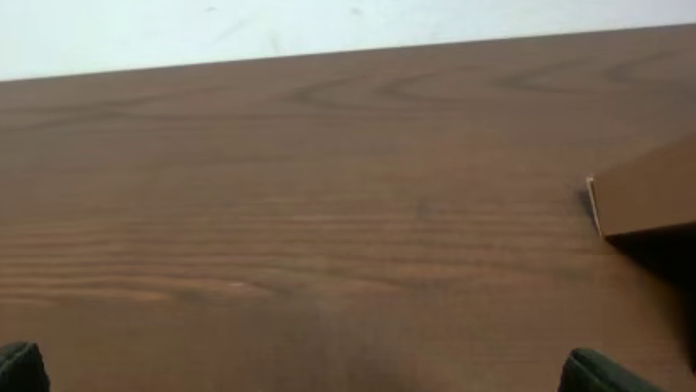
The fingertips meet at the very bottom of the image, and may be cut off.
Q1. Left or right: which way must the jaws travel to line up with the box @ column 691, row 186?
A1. Right

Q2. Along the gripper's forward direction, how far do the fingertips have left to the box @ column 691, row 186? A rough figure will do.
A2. Approximately 15 cm

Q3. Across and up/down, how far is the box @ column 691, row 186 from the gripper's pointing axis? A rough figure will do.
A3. 18 cm right, 4 cm down

